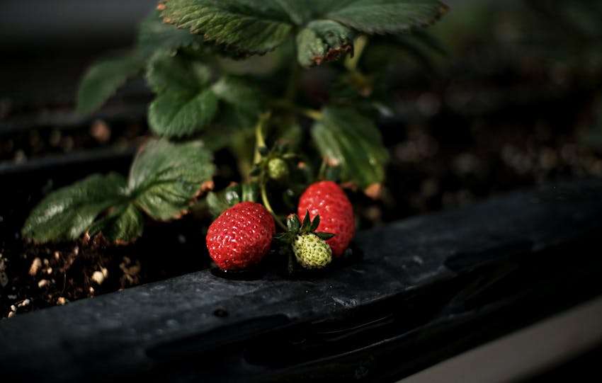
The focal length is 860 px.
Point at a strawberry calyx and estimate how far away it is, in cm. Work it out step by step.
Position in the image: (295, 236)
Edge pixels: (293, 273), (307, 211)
Apparent size = sqrt((307 - 293)^2 + (273 - 211)^2) = 64 px
Actual size: about 2.9 cm
Distance from the camera = focal length * actual size / apparent size = 860 * 2.9 / 64 = 39.0 cm
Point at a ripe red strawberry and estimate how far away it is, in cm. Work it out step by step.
Position in the image: (330, 213)
Edge pixels: (313, 183), (348, 246)
Apparent size = sqrt((348 - 313)^2 + (246 - 183)^2) = 72 px
Actual size: about 3.4 cm
Distance from the camera = focal length * actual size / apparent size = 860 * 3.4 / 72 = 40.6 cm
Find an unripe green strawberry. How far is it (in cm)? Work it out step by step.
Position in the image: (311, 251)
Edge pixels: (294, 240), (329, 263)
Apparent size = sqrt((329 - 294)^2 + (263 - 240)^2) = 42 px
Actual size: about 1.9 cm
Distance from the camera = focal length * actual size / apparent size = 860 * 1.9 / 42 = 38.9 cm
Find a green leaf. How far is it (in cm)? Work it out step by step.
Position in the image: (196, 98)
Edge pixels: (149, 85), (260, 107)
Apparent size = sqrt((260 - 149)^2 + (107 - 85)^2) = 113 px
Actual size: about 6.2 cm
Distance from the camera = focal length * actual size / apparent size = 860 * 6.2 / 113 = 47.2 cm
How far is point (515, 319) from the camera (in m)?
0.46
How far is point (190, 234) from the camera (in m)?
0.47
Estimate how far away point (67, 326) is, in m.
0.35
